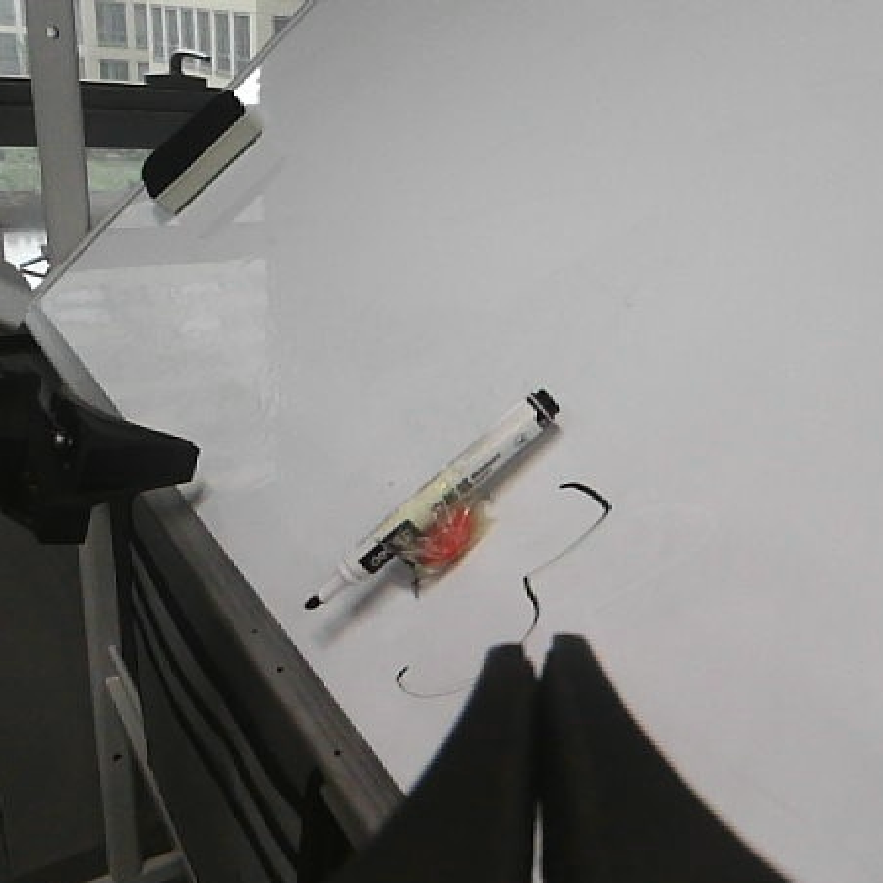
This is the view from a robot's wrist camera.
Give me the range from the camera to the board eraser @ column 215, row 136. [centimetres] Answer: 80.5 cm from the camera.
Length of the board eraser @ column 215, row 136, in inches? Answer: About 4.3 in.
